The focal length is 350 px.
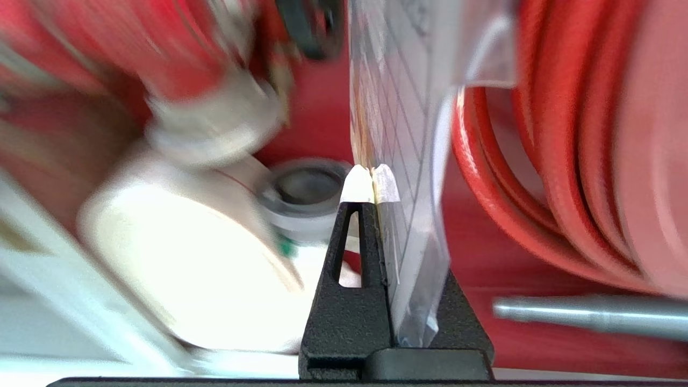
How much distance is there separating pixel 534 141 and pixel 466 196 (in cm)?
19.3

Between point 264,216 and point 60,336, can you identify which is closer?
point 264,216

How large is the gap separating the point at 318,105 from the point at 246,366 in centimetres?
35.3

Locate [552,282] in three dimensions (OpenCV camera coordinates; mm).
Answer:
(288, 121, 482)

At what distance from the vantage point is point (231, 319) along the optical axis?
0.409m

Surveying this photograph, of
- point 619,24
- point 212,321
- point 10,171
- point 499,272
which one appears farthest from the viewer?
point 499,272

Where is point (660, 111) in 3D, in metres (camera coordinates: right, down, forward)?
(0.156, -0.042, 0.170)

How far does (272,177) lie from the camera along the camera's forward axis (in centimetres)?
35.6

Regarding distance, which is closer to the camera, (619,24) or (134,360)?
(619,24)

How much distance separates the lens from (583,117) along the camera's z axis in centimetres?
19.0

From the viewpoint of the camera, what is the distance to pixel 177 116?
0.790ft

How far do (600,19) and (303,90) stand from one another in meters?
0.236

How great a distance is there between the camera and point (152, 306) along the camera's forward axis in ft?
1.287

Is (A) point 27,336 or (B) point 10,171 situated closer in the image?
(B) point 10,171

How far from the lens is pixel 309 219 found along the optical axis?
326mm

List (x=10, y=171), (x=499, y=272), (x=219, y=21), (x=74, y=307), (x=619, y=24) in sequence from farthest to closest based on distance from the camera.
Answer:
(x=499, y=272) → (x=74, y=307) → (x=10, y=171) → (x=219, y=21) → (x=619, y=24)

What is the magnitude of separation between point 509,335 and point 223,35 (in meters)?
0.493

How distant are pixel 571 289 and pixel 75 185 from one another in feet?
1.998

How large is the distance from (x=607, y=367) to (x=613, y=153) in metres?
0.399

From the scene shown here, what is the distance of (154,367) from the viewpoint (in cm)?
43.3

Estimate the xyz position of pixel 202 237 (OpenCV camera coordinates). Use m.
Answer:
(-0.133, 0.039, 0.322)

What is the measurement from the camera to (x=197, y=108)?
23.7cm

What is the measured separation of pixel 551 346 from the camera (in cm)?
45.7
